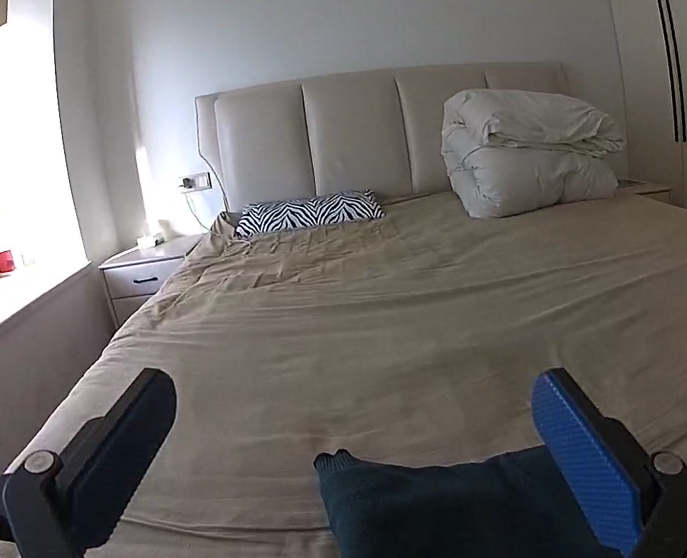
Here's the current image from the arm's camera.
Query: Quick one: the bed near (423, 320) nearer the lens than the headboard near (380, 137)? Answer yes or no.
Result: Yes.
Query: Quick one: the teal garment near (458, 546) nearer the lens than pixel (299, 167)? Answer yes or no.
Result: Yes.
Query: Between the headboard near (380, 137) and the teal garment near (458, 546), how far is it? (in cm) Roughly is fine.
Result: 191
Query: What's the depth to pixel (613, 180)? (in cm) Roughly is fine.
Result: 142
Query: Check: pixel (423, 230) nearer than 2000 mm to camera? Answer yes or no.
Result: Yes.
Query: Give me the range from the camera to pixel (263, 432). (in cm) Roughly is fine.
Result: 53
